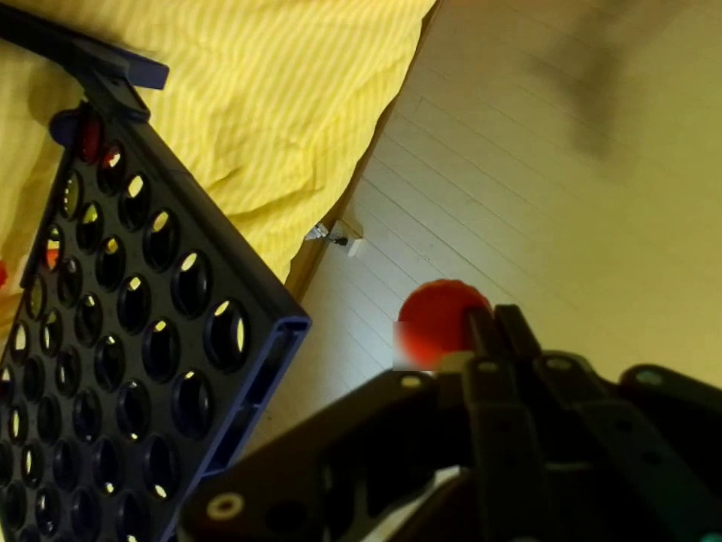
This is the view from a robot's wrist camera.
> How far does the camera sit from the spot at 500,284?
61.1 inches
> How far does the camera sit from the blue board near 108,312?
10.8 inches
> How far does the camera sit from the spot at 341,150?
17.6 inches
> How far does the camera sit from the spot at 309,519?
3.4 inches
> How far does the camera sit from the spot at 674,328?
50.3 inches
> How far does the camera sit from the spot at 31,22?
11.6 inches
